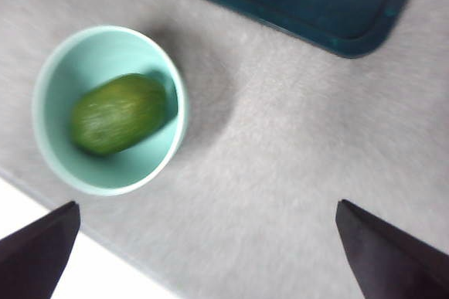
The avocado seen at (118, 114), length end to end in centimetres? Digits only.
8.3

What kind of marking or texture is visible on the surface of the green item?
It has faint, lighter green streaks on its darker green skin.

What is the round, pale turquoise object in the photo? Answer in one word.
Bowl

From this photo, how wide is the avocado seen at (118, 114) in centimetres? Digits only.
5.1

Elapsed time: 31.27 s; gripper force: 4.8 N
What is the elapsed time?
31.27 s

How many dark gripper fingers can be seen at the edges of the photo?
There are two dark gripper fingers.

